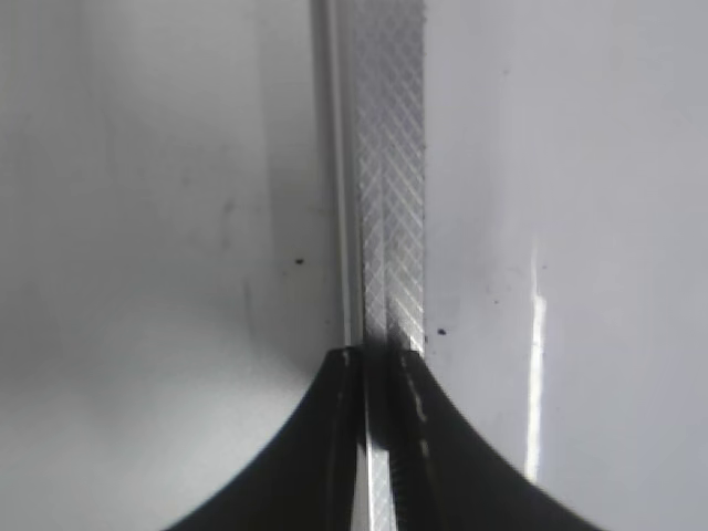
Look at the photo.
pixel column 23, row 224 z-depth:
105 millimetres
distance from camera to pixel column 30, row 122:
101 millimetres
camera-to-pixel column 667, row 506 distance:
172 millimetres
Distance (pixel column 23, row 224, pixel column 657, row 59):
147 millimetres
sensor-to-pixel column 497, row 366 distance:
134 millimetres
